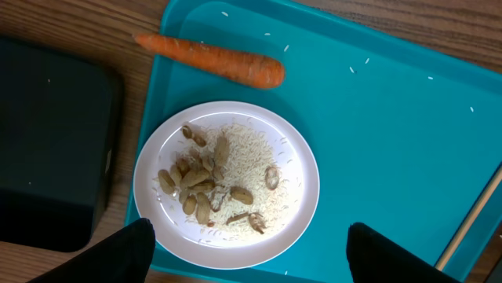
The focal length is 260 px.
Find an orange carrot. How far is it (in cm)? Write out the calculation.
Location: (252, 69)
Endpoints: (145, 48), (284, 76)
Span in pixels = √((284 − 145)² + (76 − 48)²) = 142 px
Real span ≈ 12.0 cm
Distance = focal length × real span ÷ span in pixels = 260 × 12.0 ÷ 142 = 22.0 cm
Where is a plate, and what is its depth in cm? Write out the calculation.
Location: (206, 247)
Endpoints: (133, 185), (318, 185)
Span in pixels = 318 − 133 = 185 px
Real span ≈ 18.6 cm
Distance = focal length × real span ÷ span in pixels = 260 × 18.6 ÷ 185 = 26.1 cm
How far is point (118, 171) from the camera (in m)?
0.266
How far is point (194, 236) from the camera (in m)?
0.285
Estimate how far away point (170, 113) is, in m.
0.250
